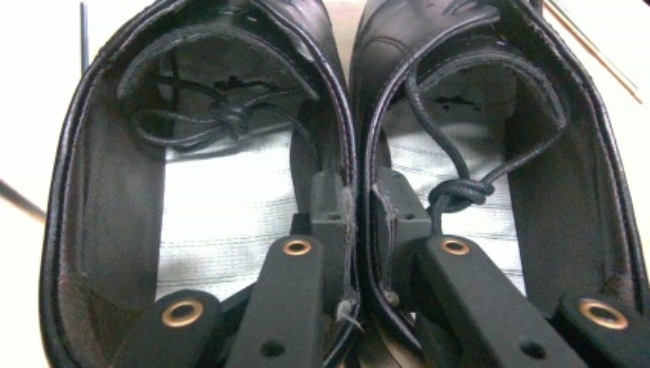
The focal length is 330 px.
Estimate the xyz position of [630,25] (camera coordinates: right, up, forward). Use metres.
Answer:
(0.351, 0.181, 0.378)

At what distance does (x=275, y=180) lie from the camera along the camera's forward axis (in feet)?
0.708

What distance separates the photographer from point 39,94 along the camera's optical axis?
24.8 centimetres

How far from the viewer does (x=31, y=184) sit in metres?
0.214

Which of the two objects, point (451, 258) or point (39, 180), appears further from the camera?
point (39, 180)

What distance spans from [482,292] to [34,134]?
0.963ft

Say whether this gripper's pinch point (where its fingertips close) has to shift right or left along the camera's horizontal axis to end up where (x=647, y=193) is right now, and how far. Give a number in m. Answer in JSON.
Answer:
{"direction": "right", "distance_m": 0.249}

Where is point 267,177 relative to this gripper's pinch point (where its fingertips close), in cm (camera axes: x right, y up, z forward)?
(-4.7, 1.1, 10.4)

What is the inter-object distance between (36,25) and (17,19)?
1.7 cm

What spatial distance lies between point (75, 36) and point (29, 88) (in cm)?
6.2

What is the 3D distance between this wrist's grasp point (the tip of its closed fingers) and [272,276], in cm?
5.2

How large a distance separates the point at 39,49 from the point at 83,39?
33 mm

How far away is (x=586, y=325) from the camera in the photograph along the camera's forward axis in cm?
5.5

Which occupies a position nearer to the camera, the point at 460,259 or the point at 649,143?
the point at 460,259

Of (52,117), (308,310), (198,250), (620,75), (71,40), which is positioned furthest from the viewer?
(620,75)

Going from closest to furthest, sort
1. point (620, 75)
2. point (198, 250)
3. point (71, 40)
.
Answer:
point (198, 250) < point (71, 40) < point (620, 75)

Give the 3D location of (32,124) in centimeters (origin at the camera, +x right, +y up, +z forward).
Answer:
(-20.7, 4.2, 23.5)

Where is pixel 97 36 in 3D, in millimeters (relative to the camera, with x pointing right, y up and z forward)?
(-193, 126, 281)

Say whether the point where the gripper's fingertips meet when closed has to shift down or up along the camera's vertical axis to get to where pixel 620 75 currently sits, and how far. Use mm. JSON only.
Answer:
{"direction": "up", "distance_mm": 115}

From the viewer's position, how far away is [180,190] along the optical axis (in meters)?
0.208

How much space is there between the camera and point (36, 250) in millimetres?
195

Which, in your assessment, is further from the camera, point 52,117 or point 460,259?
point 52,117

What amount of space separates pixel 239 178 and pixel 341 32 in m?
0.182

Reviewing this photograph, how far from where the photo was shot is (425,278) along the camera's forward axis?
0.075 meters

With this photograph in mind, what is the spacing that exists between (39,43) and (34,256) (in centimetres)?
18.8

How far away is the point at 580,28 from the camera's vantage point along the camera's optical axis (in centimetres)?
36.1

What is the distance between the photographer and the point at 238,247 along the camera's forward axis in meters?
0.198
